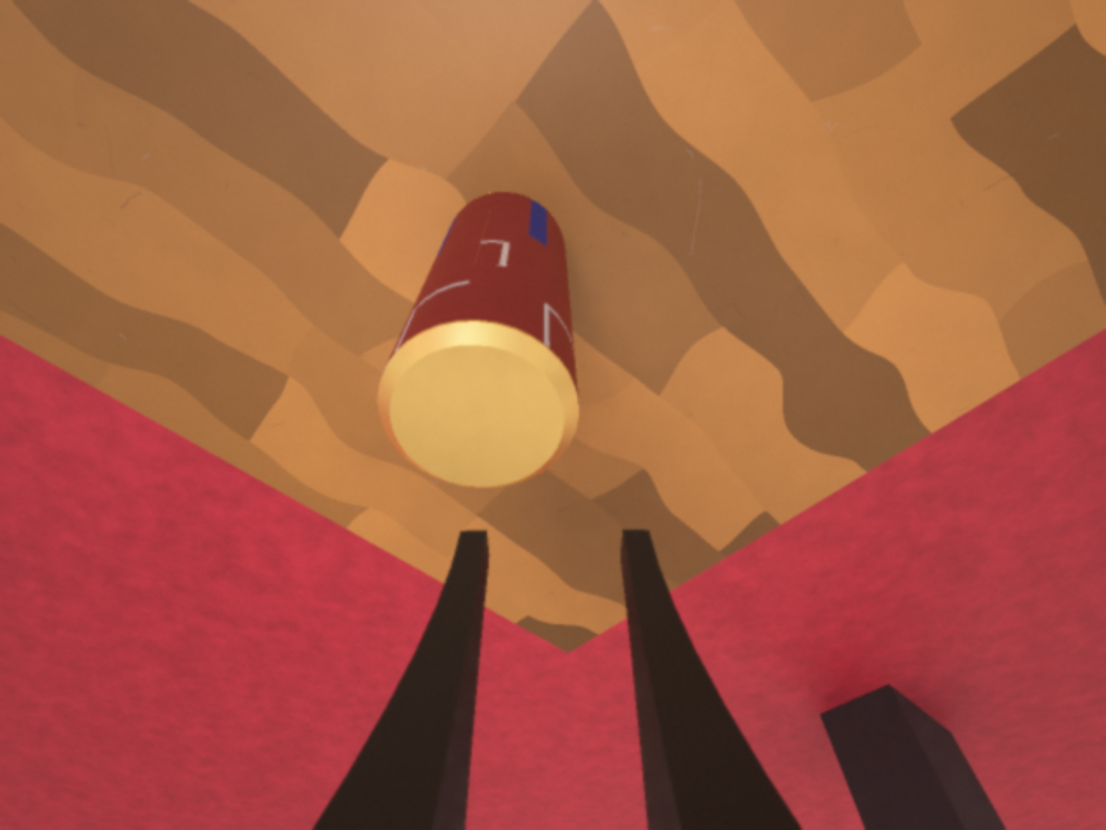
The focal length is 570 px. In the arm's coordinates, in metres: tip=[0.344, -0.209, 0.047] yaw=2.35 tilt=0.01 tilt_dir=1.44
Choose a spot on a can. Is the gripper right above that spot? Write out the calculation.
Can: pixel (488, 351)
Where the gripper would land: (552, 383)
Offset right in the picture ≈ -0.016 m
Offset up in the picture ≈ 0.009 m
Picture right, in the arm's axes = (cos(yaw), sin(yaw)) = (cos(2.35), sin(2.35)) = (-0.703, 0.711)
Picture up, in the arm's axes = (-sin(yaw), cos(yaw)) = (-0.711, -0.703)
Move = offset right × picture right + offset up × picture up = -0.016 × (-0.703, 0.711) + 0.009 × (-0.711, -0.703) = (0.005, -0.018) m
Target = tip + move = (0.344, -0.209) + (0.005, -0.018) = (0.349, -0.227) m
Length of the move = √(0.005² + (-0.018)²) = 0.019 m
Lined up (within 0.02 m)? 0.019 < 0.02, so yes
